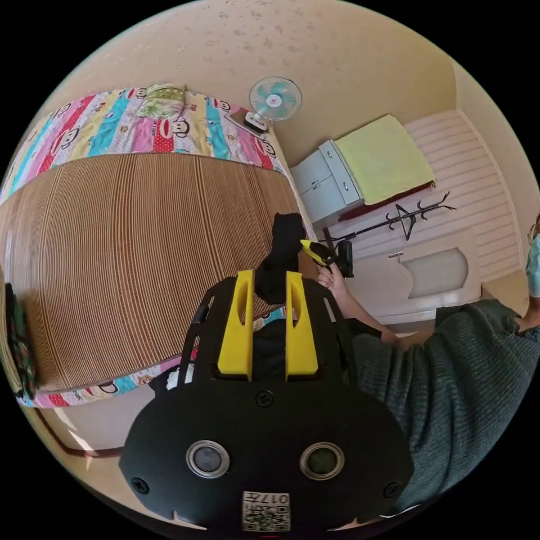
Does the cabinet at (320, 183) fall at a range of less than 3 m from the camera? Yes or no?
Yes.
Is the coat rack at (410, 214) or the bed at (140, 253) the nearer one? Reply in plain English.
In this photo, of the coat rack at (410, 214) and the bed at (140, 253), the one closer to the camera is the bed.
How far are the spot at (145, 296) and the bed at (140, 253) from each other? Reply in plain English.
Between the spot at (145, 296) and the bed at (140, 253), the distance is 0.15 m.
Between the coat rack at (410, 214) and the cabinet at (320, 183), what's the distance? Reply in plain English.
Measured in 3D, the distance from the coat rack at (410, 214) to the cabinet at (320, 183) is 1.32 m.
